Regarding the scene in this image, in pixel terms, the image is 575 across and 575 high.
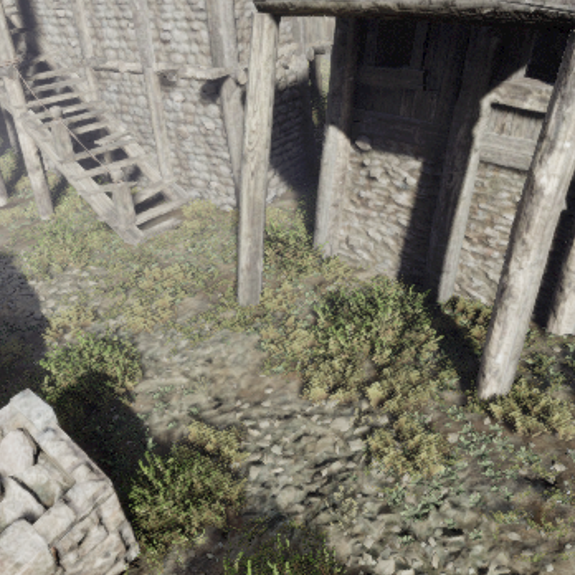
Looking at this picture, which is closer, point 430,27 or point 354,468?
point 354,468

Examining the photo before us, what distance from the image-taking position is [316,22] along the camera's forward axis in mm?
13965

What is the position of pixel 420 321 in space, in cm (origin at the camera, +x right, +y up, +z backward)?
(223, -57, -869)

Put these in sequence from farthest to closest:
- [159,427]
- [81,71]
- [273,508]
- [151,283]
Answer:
[81,71] > [151,283] > [159,427] > [273,508]

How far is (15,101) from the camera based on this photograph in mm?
13204

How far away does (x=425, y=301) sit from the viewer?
30.4ft

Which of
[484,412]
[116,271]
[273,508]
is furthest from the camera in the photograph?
[116,271]

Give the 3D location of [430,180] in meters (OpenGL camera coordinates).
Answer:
(2.42, 1.78, -8.79)

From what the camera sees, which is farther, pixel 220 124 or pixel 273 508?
pixel 220 124

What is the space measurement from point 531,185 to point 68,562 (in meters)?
5.88

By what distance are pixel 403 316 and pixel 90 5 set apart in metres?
11.1

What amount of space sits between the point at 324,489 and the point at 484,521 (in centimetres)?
175

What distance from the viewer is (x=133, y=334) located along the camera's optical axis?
955 cm

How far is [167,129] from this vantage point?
534 inches

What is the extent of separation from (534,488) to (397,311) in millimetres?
3928

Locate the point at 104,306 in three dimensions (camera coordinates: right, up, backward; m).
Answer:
(-3.60, -0.39, -10.68)

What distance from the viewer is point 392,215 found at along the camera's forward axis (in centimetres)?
961

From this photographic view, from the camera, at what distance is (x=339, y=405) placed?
7341mm

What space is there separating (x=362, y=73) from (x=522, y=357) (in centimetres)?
536

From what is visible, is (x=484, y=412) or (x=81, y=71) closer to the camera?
(x=484, y=412)

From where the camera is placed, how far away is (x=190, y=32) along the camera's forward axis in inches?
466

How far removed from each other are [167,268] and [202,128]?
3907 mm

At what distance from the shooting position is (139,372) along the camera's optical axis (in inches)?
335
